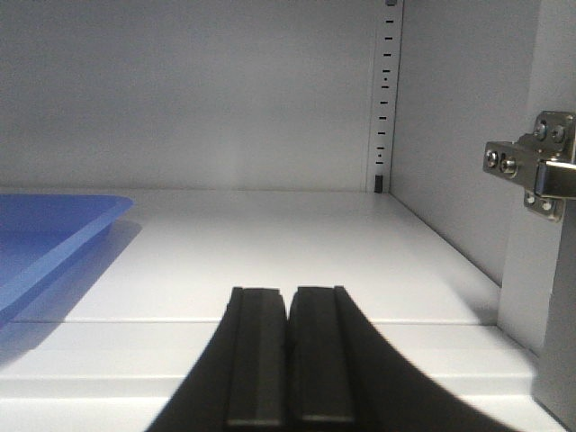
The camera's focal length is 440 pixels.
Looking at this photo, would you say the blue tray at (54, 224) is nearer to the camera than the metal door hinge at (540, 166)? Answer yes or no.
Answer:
No.
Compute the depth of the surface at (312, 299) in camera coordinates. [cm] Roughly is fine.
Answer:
11 cm.
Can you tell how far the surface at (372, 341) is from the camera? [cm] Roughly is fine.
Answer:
9 cm.
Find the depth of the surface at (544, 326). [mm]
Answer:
229 mm.
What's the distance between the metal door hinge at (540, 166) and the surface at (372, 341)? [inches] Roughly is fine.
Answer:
6 in.
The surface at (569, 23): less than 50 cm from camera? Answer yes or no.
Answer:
Yes.
